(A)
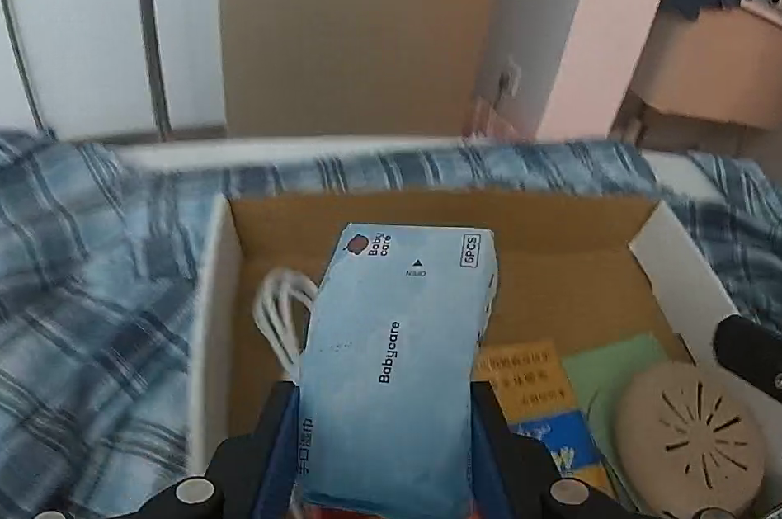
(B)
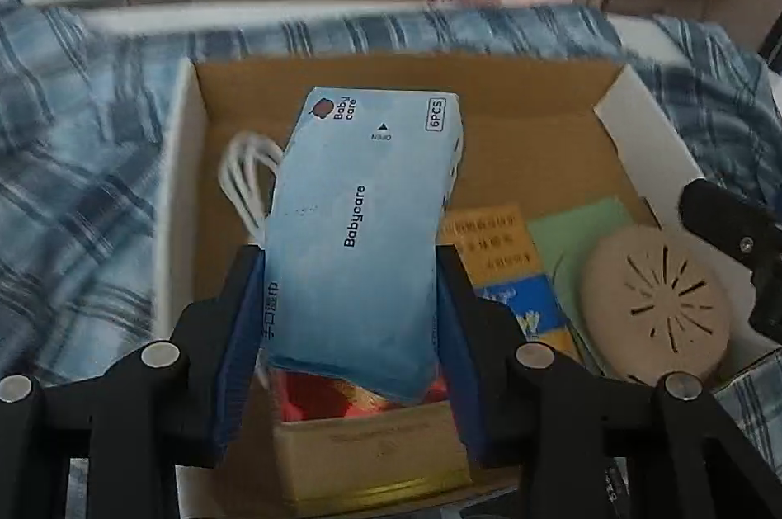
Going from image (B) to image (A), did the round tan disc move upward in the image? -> No.
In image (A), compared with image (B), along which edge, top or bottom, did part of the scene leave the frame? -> Bottom.
